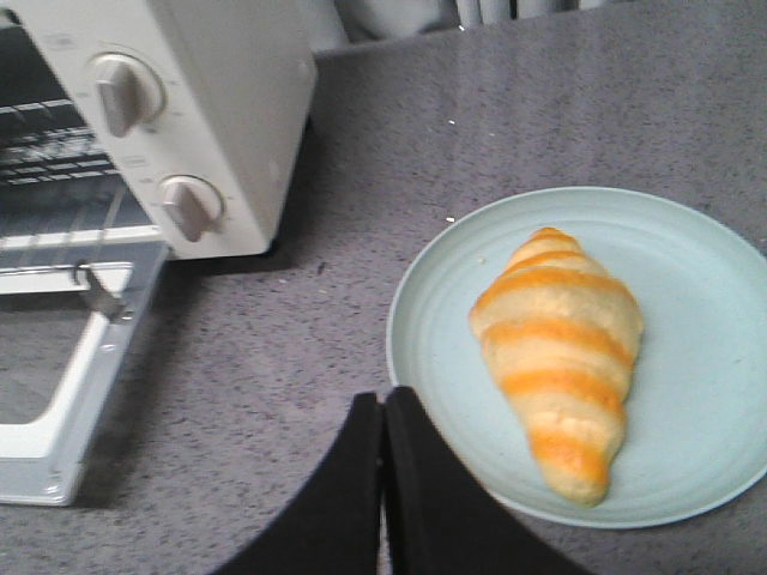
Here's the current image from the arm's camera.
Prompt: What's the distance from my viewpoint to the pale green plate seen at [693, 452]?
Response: around 27.0 cm

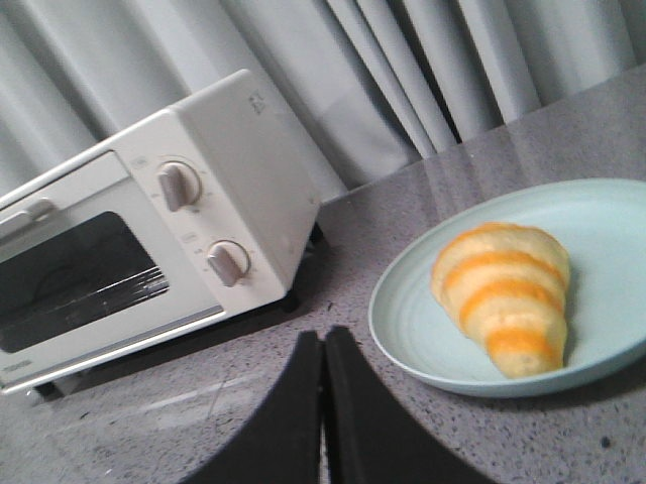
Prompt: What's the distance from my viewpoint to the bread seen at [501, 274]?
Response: around 27.6 cm

